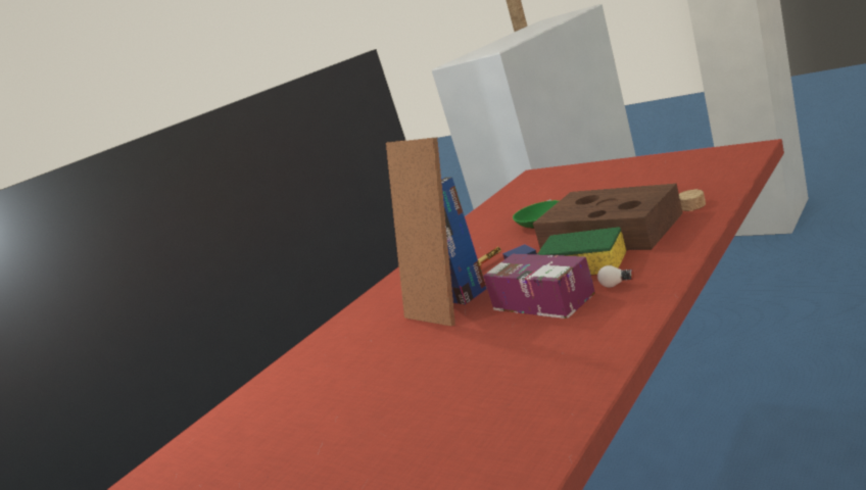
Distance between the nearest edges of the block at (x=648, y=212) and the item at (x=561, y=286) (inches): 4.6 in
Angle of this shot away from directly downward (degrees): 72°
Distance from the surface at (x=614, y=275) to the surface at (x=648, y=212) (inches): 5.3 in
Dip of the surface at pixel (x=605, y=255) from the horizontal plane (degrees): 88°
